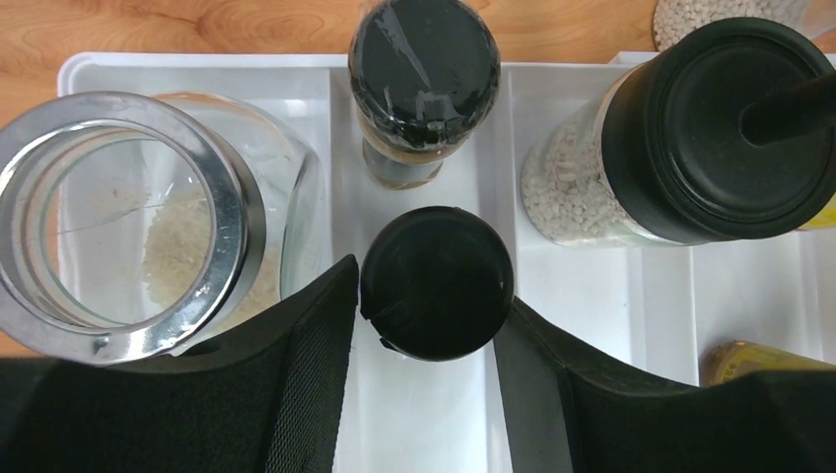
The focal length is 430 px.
Is the tiny dark black-capped shaker seen at column 437, row 276 small enough across to fit a 0.1 m opening? yes
Kindly provide the distance between the white divided tray seen at column 654, row 303 and the tiny dark black-capped shaker seen at column 437, row 276. approx 0.151 m
Which is further into the scene, the white divided tray or the tiny dark black-capped shaker seen at column 437, row 276? It's the white divided tray.
